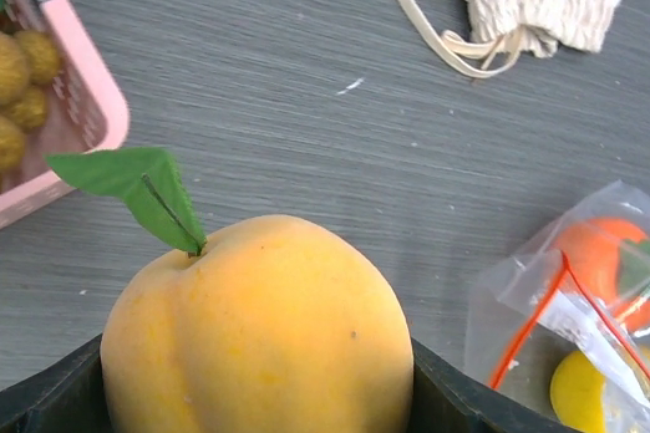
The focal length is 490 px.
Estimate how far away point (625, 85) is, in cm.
41.2
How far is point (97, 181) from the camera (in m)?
0.111
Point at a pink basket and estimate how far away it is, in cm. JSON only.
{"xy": [89, 108], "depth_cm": 21.9}
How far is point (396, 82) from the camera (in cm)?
34.2
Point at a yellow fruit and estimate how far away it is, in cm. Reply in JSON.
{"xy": [257, 355], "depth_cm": 9.4}
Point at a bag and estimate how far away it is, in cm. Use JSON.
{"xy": [587, 266], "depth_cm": 31.8}
